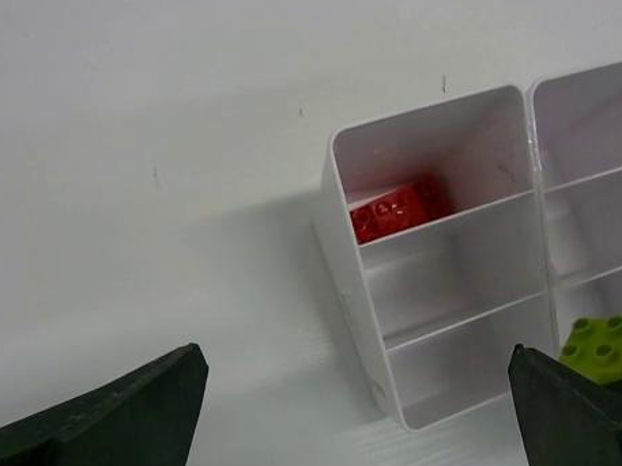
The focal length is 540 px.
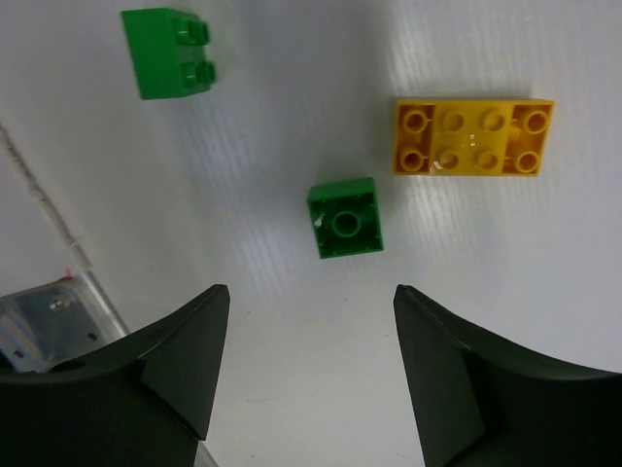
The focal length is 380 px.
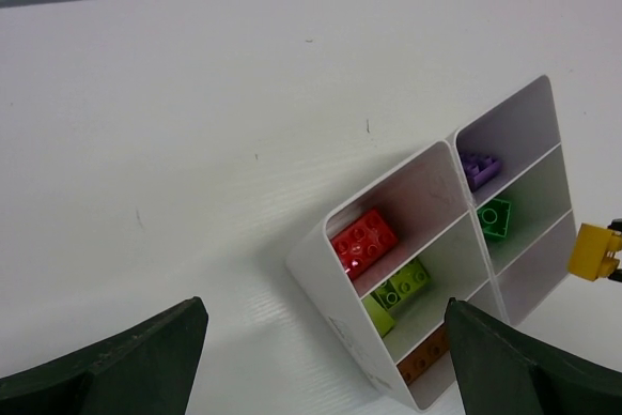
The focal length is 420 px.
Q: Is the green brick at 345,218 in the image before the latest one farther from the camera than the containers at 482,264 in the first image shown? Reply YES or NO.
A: NO
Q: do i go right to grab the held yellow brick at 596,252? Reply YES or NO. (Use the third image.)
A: YES
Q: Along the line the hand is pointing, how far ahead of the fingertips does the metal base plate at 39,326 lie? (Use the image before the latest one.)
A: 0.9 inches
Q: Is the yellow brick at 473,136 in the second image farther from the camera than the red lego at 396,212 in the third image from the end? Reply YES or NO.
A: NO
